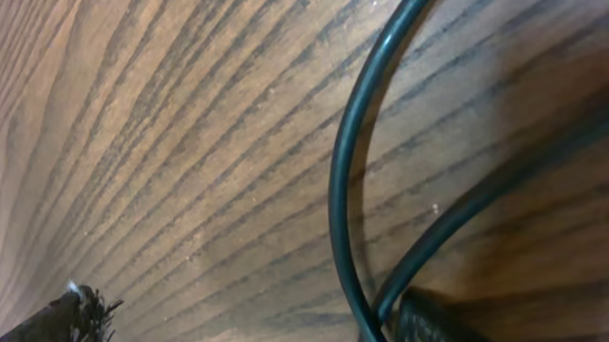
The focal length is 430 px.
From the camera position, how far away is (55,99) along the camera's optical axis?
15.6 centimetres

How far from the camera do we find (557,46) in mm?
76

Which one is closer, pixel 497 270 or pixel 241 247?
pixel 497 270

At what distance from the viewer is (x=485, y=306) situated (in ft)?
0.31

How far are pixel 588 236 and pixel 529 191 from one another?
0.01m

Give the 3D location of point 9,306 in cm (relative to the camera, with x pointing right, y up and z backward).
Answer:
(-17.3, -8.0, -23.2)

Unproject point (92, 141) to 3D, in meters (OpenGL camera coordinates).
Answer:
(-0.080, 0.011, -0.150)

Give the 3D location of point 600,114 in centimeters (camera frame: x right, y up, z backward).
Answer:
(4.9, 1.0, -7.5)

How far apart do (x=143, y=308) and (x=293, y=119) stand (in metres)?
0.10

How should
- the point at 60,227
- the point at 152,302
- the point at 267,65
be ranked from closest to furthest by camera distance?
the point at 267,65
the point at 152,302
the point at 60,227

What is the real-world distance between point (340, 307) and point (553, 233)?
5.2cm

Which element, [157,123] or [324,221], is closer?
[324,221]

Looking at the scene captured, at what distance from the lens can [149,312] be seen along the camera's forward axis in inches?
6.22

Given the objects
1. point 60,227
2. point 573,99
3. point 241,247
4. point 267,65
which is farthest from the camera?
point 60,227

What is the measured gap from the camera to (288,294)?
12.0cm

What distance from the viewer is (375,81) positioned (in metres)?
0.09

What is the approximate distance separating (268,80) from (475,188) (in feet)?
0.17

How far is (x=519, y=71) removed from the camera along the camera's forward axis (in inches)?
3.13

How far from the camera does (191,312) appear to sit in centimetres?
14.5

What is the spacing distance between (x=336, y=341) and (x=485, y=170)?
0.06 metres

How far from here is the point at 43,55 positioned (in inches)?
6.02

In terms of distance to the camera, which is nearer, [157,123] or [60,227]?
[157,123]

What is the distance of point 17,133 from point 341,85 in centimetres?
16.2
